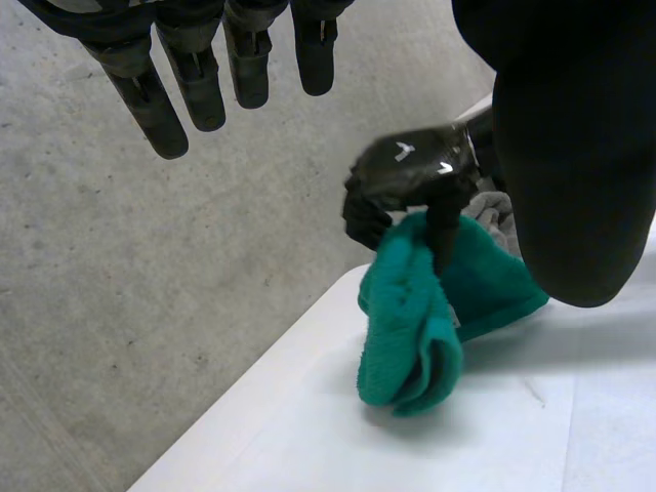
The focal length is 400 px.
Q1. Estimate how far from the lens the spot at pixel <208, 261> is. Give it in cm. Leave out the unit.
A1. 73.2

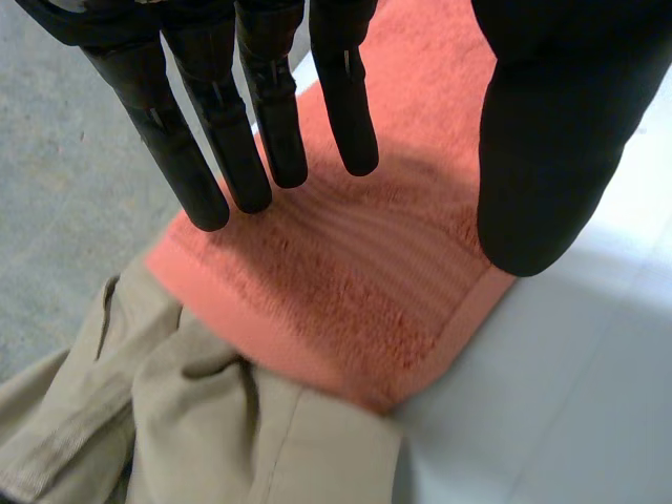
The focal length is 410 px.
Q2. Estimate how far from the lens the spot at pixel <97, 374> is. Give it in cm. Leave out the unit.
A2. 18.2

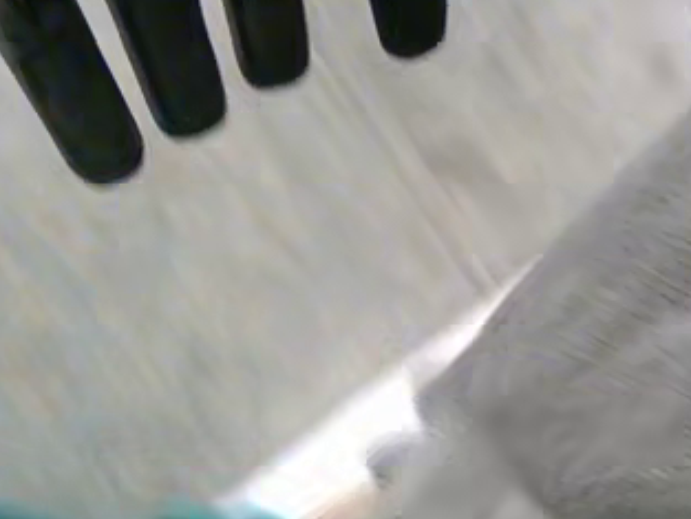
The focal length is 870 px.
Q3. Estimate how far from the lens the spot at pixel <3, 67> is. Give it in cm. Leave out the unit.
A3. 59.6

